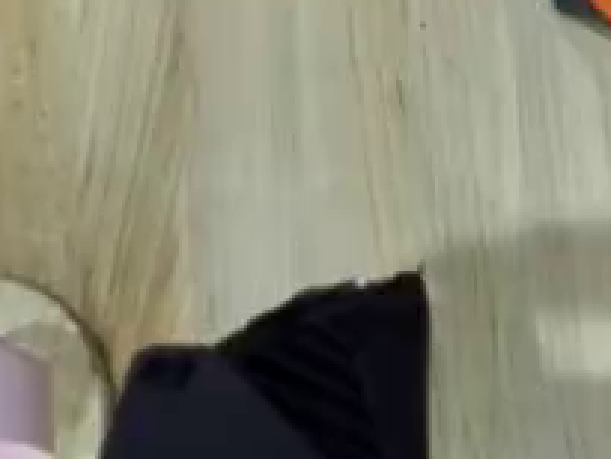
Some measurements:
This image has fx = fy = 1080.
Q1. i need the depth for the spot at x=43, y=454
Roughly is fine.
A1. 35 cm

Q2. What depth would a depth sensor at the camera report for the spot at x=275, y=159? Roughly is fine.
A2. 39 cm

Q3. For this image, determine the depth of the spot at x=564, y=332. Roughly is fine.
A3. 34 cm

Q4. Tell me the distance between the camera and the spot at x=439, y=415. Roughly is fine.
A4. 36 cm

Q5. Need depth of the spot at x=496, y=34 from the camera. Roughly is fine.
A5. 36 cm

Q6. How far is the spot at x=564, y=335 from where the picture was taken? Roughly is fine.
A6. 34 cm

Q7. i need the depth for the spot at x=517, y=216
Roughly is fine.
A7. 35 cm

